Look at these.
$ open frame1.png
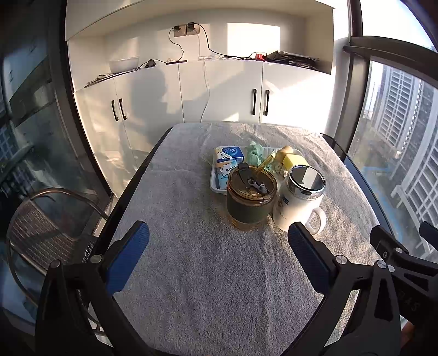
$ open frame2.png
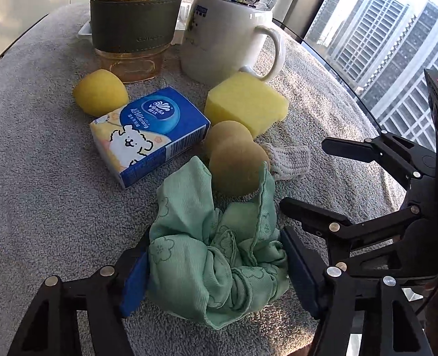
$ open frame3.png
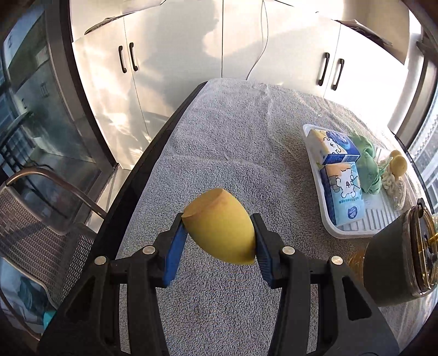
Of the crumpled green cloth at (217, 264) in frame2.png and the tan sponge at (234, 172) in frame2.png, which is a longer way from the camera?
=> the tan sponge
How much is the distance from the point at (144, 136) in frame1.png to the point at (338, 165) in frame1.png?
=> 97.0 cm
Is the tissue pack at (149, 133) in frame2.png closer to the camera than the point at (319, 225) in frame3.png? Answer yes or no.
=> yes
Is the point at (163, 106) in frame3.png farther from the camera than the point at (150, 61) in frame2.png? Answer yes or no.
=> yes
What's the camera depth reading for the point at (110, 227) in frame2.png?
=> 11.5 cm
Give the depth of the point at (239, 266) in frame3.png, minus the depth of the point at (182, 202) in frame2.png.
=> 4.4 cm
